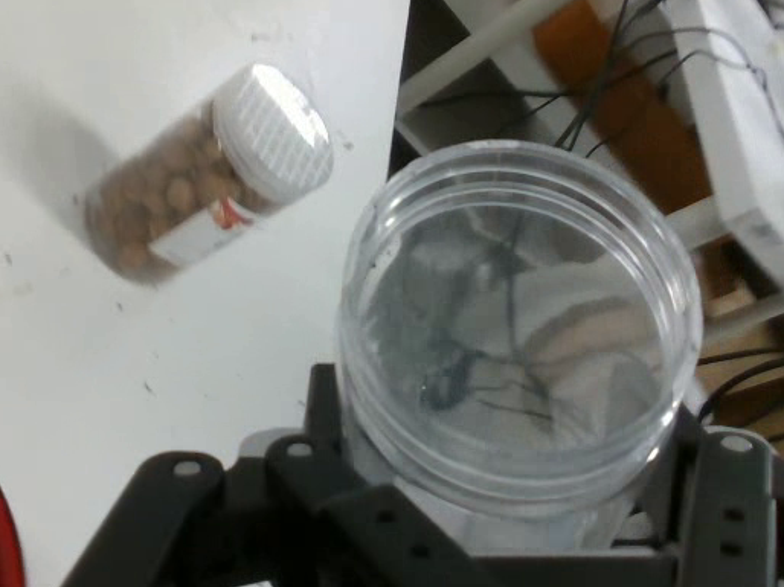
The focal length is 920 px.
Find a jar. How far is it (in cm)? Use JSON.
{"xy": [249, 151], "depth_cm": 40.7}
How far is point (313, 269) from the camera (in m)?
0.607
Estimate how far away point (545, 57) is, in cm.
134.4
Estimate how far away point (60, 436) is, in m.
0.419
